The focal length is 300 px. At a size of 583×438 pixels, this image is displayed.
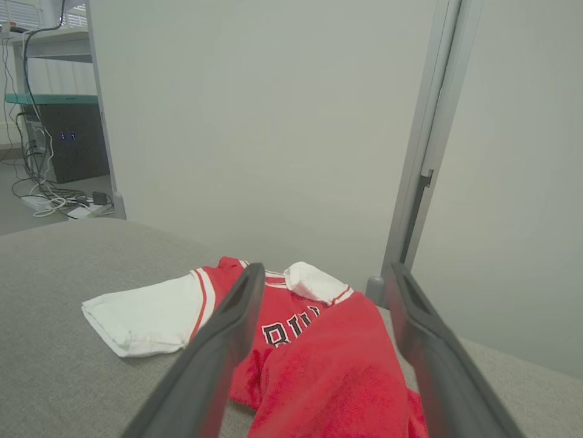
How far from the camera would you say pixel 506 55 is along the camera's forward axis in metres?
0.461

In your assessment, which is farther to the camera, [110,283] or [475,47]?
[475,47]

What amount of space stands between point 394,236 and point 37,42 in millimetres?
1713

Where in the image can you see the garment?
(320, 365)

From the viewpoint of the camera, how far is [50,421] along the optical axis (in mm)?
204

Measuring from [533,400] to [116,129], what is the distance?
3.904 ft

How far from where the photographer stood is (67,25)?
1308 mm

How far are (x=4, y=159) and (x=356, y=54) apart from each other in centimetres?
276.8

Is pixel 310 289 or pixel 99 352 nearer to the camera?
pixel 99 352

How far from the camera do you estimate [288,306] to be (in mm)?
340

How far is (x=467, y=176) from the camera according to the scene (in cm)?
53.4

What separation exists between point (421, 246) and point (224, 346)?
0.615 m

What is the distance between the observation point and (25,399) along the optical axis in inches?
8.60

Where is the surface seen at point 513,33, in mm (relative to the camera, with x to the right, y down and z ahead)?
(343, -289, 450)

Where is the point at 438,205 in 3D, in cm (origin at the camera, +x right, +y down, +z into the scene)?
(28.8, -2.8, 57.6)

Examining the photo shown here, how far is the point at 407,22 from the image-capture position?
0.525 metres

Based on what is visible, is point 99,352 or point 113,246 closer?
point 99,352

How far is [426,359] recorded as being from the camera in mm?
66
